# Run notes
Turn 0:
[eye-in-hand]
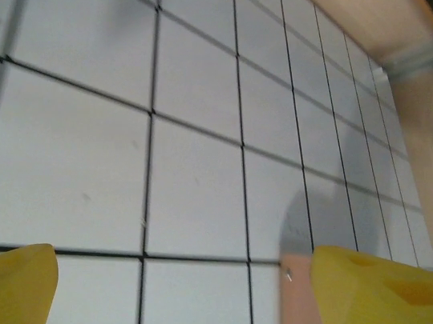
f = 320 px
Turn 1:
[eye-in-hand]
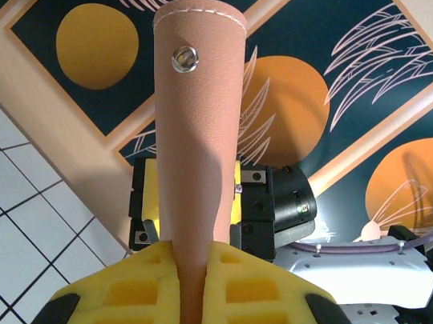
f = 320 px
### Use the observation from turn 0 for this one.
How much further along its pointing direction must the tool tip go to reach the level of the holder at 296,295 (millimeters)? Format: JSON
{"result_mm": 121}

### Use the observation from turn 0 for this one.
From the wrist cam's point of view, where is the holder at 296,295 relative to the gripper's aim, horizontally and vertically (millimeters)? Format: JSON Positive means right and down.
{"right_mm": 102, "down_mm": 170}

